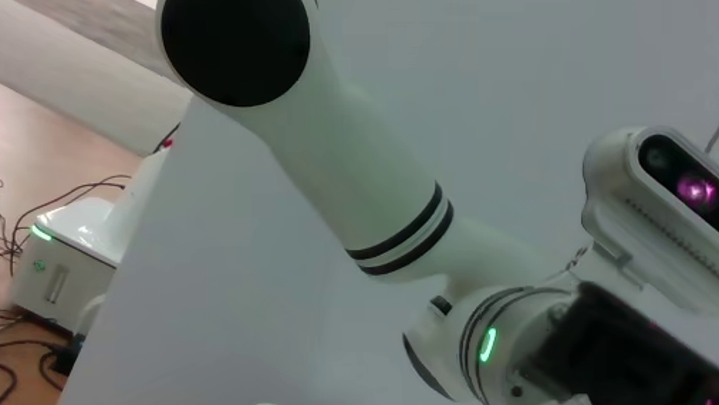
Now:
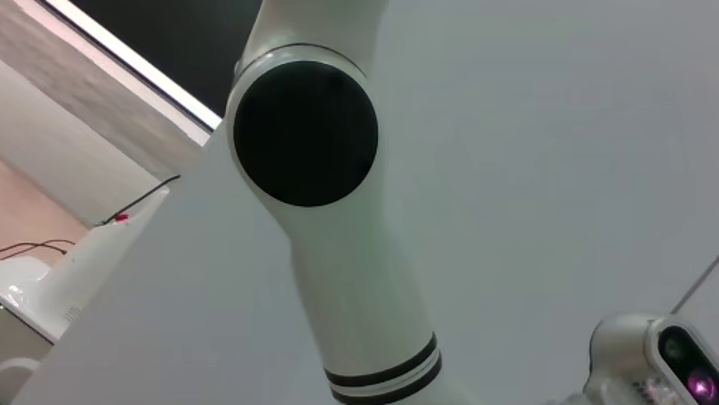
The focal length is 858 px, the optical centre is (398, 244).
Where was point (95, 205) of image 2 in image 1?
[147, 134]
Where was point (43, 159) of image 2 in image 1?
[87, 99]
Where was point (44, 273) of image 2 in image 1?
[109, 210]
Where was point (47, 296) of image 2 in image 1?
[115, 231]
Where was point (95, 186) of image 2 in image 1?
[143, 117]
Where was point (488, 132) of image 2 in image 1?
out of view
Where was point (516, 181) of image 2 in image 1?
[528, 36]
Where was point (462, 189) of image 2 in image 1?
[474, 56]
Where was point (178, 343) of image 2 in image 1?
[225, 259]
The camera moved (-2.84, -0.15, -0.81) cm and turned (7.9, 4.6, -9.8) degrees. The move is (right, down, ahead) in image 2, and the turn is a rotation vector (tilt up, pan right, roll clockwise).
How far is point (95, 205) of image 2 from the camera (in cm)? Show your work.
In image 1: (147, 134)
Lens distortion: small
With the camera's turn undone = (147, 134) rotated by (-7.9, -4.6, 9.8) degrees = (87, 204)
Shift in x = 87 − 95 = -8 px, too small to triangulate
Depth by eye ≈ 263.9 cm
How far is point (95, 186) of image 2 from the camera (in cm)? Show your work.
In image 1: (143, 117)
Lens distortion: small
With the camera's turn undone = (143, 117) rotated by (-7.9, -4.6, 9.8) degrees = (86, 186)
Shift in x = 86 − 95 = -9 px, too small to triangulate
Depth by eye ≈ 270.8 cm
